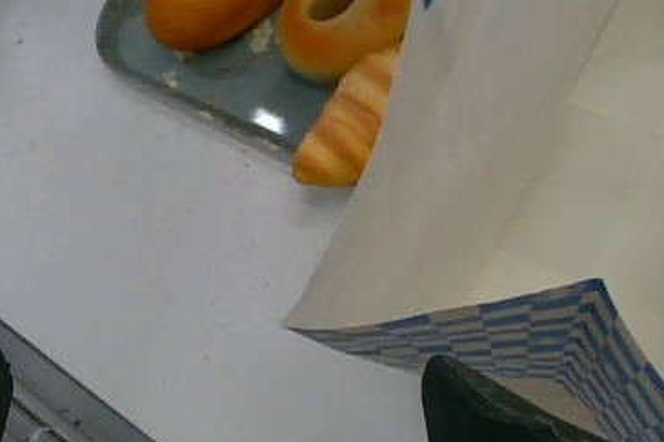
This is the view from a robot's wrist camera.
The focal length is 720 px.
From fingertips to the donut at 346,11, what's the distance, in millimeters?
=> Distance is 369 millimeters.
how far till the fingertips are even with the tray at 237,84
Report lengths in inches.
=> Estimated 14.4 inches.
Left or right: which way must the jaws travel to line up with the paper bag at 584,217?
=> I'd say right.
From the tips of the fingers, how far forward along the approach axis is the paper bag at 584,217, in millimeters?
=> Around 211 millimeters forward.
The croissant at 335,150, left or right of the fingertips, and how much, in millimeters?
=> 60 millimeters to the right, approximately.
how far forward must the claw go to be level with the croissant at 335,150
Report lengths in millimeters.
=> Approx. 256 millimeters.
